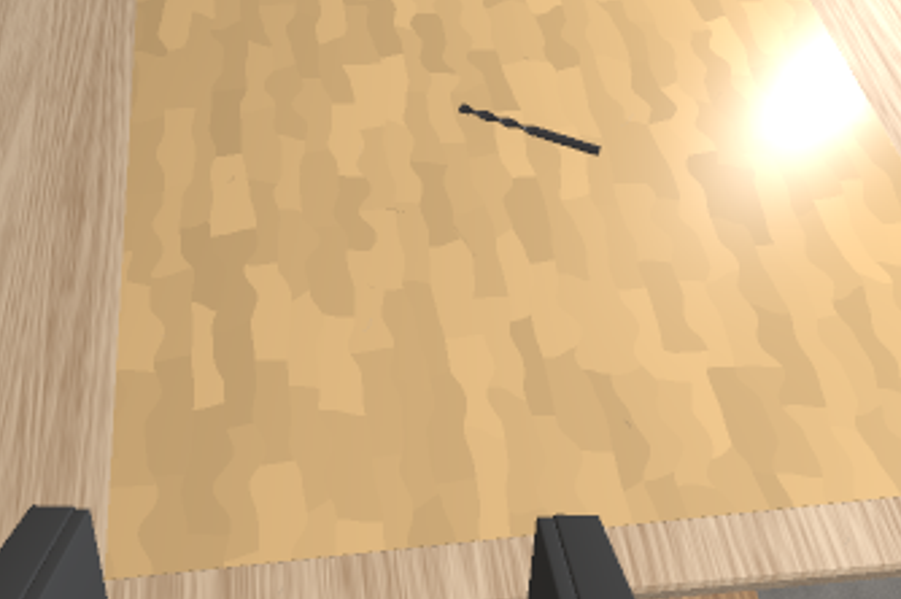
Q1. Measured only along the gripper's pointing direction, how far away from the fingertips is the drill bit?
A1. roughly 27.2 cm

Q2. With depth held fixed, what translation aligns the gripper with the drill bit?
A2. right 7.8 cm and up 0.2 cm

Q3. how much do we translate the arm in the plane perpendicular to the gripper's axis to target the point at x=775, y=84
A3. right 20.3 cm and up 1.7 cm

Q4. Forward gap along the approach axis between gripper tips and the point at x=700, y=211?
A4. roughly 24.5 cm

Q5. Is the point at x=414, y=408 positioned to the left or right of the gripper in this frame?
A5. right

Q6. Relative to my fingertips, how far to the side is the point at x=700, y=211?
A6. right 14.8 cm

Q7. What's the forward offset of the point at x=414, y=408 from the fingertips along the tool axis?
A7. roughly 16.0 cm

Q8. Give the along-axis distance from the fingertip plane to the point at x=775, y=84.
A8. roughly 31.2 cm

